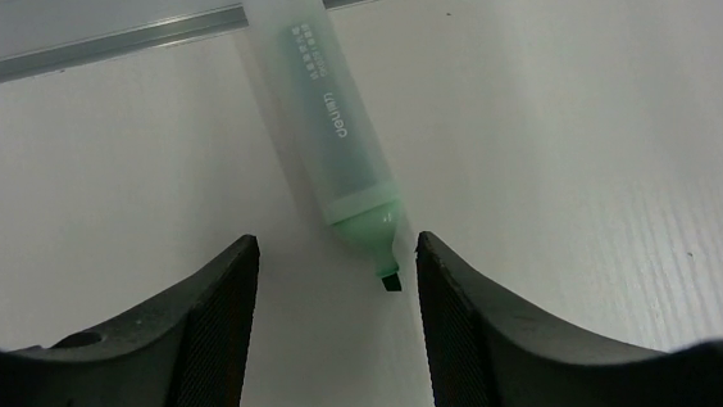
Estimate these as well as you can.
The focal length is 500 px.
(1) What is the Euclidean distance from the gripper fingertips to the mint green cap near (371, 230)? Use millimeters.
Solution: 12
